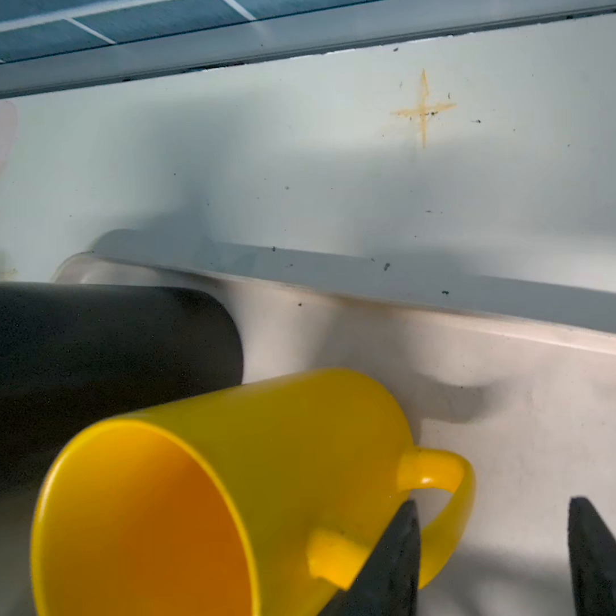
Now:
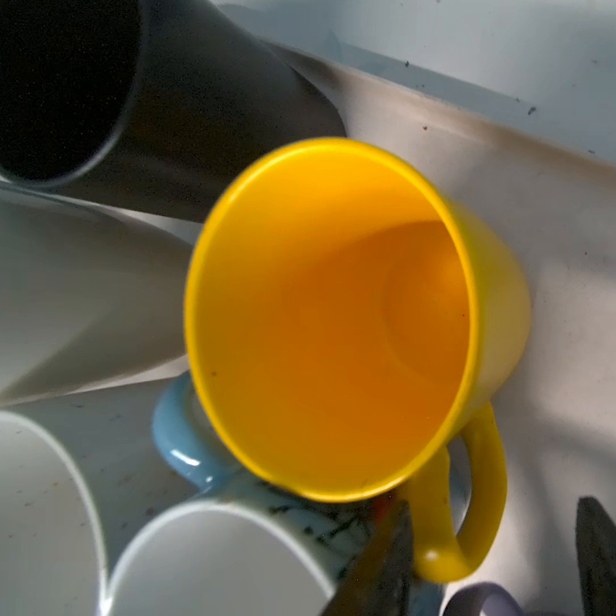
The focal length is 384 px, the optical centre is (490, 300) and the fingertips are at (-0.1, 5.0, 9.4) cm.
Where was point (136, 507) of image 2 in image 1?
out of view
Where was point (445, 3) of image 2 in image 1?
[293, 187]
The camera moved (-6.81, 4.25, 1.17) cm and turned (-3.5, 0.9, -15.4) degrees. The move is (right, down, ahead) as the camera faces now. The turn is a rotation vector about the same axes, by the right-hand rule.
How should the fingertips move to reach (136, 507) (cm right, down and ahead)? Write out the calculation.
Same point in image 1: out of view, so can't triangulate
Depth ≈ 12.2 cm
Right of the camera ≈ -11.3 cm
Down from the camera ≈ 6.1 cm
From the fingertips = (right, down, depth) - fingertips = (-11.3, 6.1, 12.2) - (-0.1, 5.0, 9.4) = (-11.2, 1.1, 2.8) cm
Between the fingers? no
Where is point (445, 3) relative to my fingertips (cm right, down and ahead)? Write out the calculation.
Same point in image 1: (293, 187)
Lens distortion: small
Without the rotation = (293, 187) rotated by (3.5, -0.9, 15.4) degrees = (322, 109)
Parallax in x = 322 - 445 = -123 px
Pixels from centre = 322 - 490 = -168 px
Depth = (focal length * move right - pixels from centre * move ahead) / parallax = (384 * (-6.81) - (-168) * 1.17) / (-123) = (-2615.04 - (-196.56)) / (-123) = -2418.48 / (-123) = 19.7 cm
Right of the camera ≈ -2.3 cm
Down from the camera ≈ -14.4 cm
From the fingertips = (right, down, depth) - fingertips = (-2.3, -14.4, 19.7) - (-0.1, 5.0, 9.4) = (-2.2, -19.4, 10.3) cm
Between the fingers? no
